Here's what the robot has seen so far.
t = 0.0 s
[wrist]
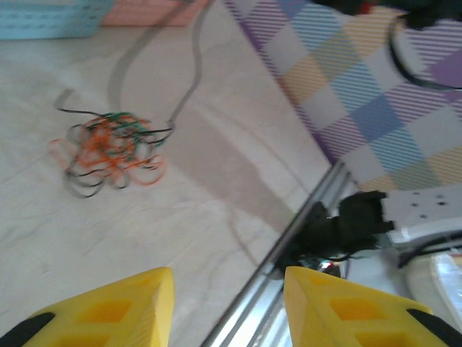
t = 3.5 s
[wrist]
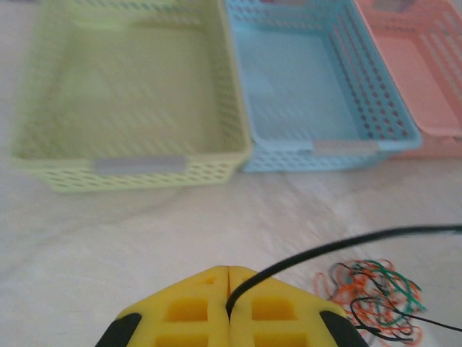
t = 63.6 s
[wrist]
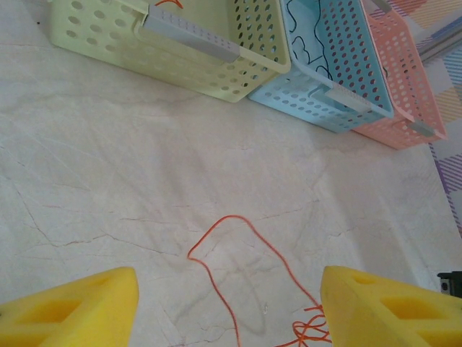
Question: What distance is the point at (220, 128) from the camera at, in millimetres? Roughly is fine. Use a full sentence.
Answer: In this image, the depth of the point at (220, 128) is roughly 311 mm.

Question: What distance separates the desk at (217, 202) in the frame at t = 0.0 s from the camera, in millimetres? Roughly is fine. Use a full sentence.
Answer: Measured from the camera, the desk at (217, 202) in the frame at t = 0.0 s is 410 mm away.

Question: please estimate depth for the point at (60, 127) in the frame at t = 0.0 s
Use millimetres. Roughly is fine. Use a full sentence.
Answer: The estimated depth of the point at (60, 127) in the frame at t = 0.0 s from the camera is 309 mm.

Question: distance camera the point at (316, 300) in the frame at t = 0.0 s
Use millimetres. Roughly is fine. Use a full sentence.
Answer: Seen from the camera, the point at (316, 300) in the frame at t = 0.0 s lies at a depth of 67 mm.

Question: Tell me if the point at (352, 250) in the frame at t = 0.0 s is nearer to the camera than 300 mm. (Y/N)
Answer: N

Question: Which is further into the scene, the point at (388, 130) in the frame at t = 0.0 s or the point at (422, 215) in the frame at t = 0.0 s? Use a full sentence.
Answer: Ranking the point at (388, 130) in the frame at t = 0.0 s and the point at (422, 215) in the frame at t = 0.0 s by depth, the farther comes out as the point at (388, 130) in the frame at t = 0.0 s.

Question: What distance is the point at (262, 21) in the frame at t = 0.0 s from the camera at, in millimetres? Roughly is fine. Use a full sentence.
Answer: The point at (262, 21) in the frame at t = 0.0 s sits 709 mm from the camera.

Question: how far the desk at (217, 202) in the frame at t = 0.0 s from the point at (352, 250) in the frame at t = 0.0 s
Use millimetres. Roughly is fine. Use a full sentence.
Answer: A straight line from the desk at (217, 202) in the frame at t = 0.0 s to the point at (352, 250) in the frame at t = 0.0 s would be 209 mm long.

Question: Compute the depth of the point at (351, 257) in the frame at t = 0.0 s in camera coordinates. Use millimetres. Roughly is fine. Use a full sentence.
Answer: The distance from the camera to the point at (351, 257) in the frame at t = 0.0 s comes out to 431 mm.

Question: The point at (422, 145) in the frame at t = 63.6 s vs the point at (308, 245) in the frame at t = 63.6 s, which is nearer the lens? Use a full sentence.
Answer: Checking the point at (422, 145) in the frame at t = 63.6 s against the point at (308, 245) in the frame at t = 63.6 s, the one with less depth is the point at (308, 245) in the frame at t = 63.6 s.

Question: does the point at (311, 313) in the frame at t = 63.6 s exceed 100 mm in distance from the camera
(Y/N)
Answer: Y

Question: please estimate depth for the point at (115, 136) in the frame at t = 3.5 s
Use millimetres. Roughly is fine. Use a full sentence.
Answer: The image puts the point at (115, 136) in the frame at t = 3.5 s at a depth of 341 mm.

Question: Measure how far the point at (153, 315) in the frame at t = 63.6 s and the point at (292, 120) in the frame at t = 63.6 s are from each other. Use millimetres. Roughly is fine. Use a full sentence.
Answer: The estimated distance from the point at (292, 120) in the frame at t = 63.6 s to the point at (153, 315) in the frame at t = 63.6 s is 294 mm.

